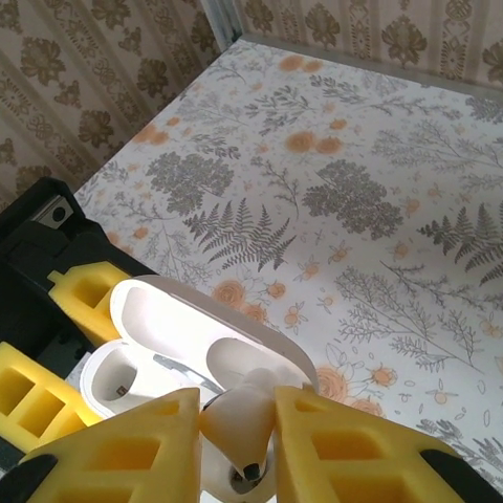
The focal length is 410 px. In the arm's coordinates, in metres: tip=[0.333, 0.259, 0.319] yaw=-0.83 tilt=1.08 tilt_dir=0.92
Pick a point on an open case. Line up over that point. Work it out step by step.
Open case: at (166, 341)
Where the gripper would land: (236, 407)
Gap right in the picture ≈ -0.021 m
Gap up in the picture ≈ 0.020 m
Picture right, in the arm's axes = (cos(yaw), sin(yaw)) = (cos(-0.83), sin(-0.83)) = (0.675, -0.738)
Picture up, in the arm's axes = (-sin(yaw), cos(yaw)) = (0.738, 0.675)
Move = gap right × picture right + gap up × picture up = -0.021 × (0.675, -0.738) + 0.020 × (0.738, 0.675) = (0.001, 0.029) m
New position = tip + move = (0.333, 0.259) + (0.001, 0.029) = (0.334, 0.288) m
Distance to move = √(0.001² + 0.029²) = 0.029 m
Lined up before moving (within 0.02 m)? 0.029 ≥ 0.02, so no
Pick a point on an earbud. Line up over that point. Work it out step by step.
Earbud: at (234, 430)
Where the gripper would land: (236, 407)
Gap right in the picture ≈ 0.002 m
Gap up in the picture ≈ -0.007 m
Picture right, in the arm's axes = (cos(yaw), sin(yaw)) = (cos(-0.83), sin(-0.83)) = (0.675, -0.738)
Picture up, in the arm's axes = (-sin(yaw), cos(yaw)) = (0.738, 0.675)
Move = gap right × picture right + gap up × picture up = 0.002 × (0.675, -0.738) + (-0.007) × (0.738, 0.675) = (-0.004, -0.006) m
New position = tip + move = (0.333, 0.259) + (-0.004, -0.006) = (0.329, 0.253) m
Distance to move = √((-0.004)² + (-0.006)²) = 0.007 m
Lined up before moving (within 0.02 m)? 0.007 < 0.02, so yes
